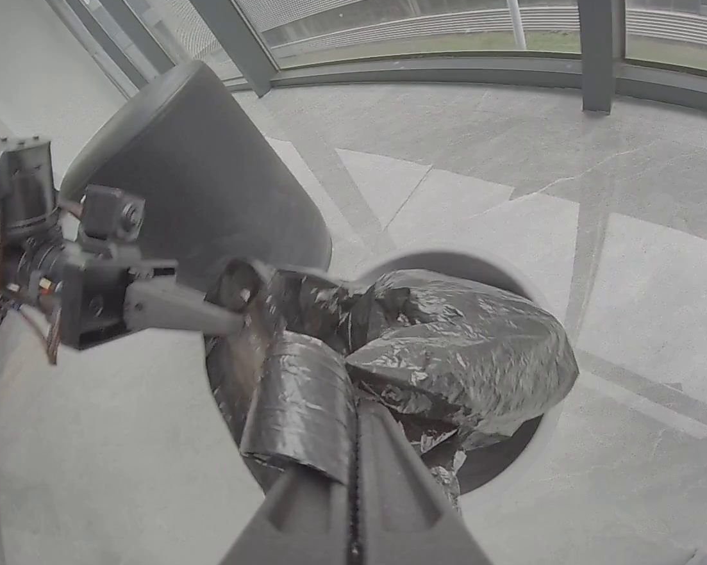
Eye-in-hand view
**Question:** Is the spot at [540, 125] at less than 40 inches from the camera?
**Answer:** Yes.

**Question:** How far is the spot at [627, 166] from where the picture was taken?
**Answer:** 18.8 inches.

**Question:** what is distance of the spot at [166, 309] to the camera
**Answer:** 7.5 inches.

